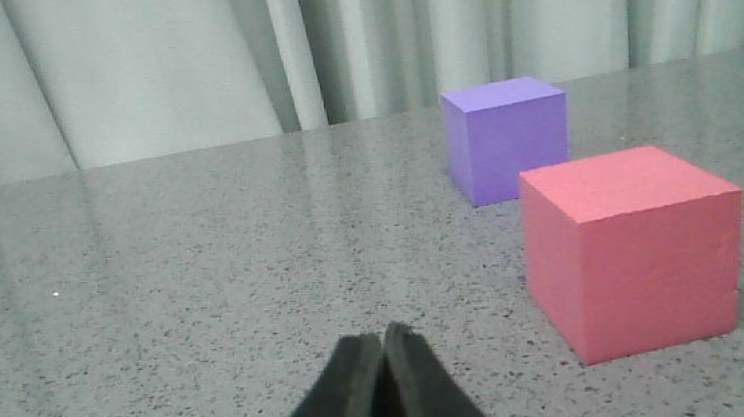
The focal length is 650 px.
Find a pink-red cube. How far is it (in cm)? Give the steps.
Position in the image: (633, 249)
Edges: (528, 273), (740, 229)
Size in pixels = sqrt((740 - 528)**2 + (273 - 229)**2) = 217 px
Physical size ~ 8.3 cm
Depth = focal length * physical size / size in pixels = 650 * 8.3 / 217 = 24.9 cm
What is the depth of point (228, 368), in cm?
28.0
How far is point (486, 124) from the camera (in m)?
0.38
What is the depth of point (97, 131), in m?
0.62
